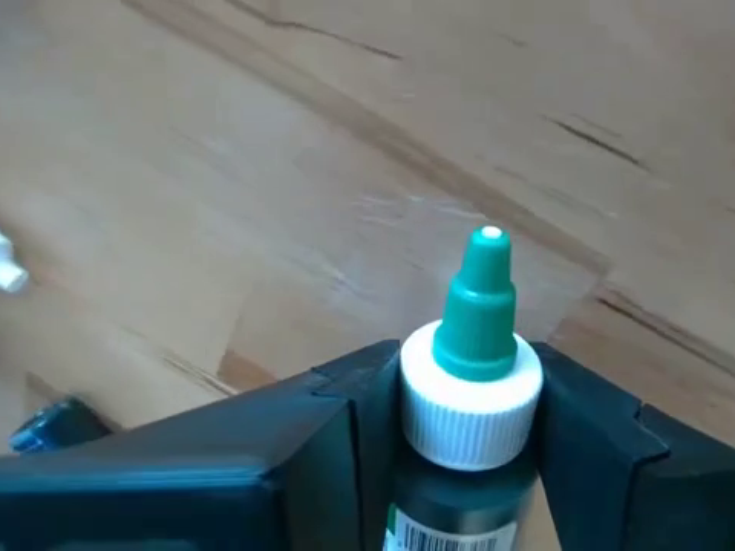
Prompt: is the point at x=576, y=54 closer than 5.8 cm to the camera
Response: No

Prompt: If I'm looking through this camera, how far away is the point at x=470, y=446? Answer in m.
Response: The point at x=470, y=446 sits 0.083 m from the camera.

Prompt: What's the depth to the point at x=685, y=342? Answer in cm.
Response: From the lens, the point at x=685, y=342 is about 9.6 cm away.

